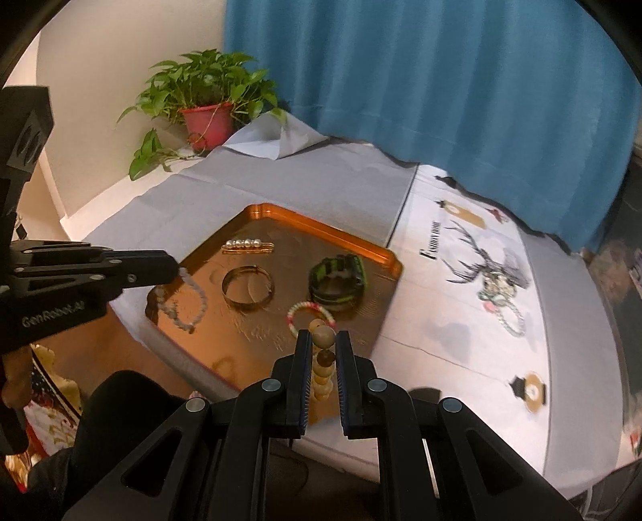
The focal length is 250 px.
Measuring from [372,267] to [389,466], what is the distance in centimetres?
30.1

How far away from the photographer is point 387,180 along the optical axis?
0.543 metres

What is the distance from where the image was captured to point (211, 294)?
0.276 meters

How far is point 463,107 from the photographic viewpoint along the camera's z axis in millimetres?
457

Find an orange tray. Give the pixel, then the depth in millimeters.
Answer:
[337,237], 360 millimeters

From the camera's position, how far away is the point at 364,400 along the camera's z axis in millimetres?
72

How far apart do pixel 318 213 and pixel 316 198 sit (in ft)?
0.155

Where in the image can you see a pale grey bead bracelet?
(181, 301)

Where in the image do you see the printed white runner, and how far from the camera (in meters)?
[462, 305], 0.303 meters

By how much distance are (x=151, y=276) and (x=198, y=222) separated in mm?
271

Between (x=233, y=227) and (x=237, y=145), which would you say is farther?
(x=237, y=145)

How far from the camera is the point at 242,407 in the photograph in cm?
6.3

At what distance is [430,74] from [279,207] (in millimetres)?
498

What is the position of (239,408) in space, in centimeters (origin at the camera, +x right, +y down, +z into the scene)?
(-2.4, 4.1, 6.2)

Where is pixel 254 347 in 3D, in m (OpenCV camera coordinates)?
(-0.068, 0.078, 0.238)

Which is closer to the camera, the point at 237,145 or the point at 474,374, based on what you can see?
the point at 474,374

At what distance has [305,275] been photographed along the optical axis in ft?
1.023

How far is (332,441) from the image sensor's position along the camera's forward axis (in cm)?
18.0

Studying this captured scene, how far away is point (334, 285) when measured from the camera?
289 mm

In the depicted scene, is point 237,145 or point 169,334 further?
point 237,145
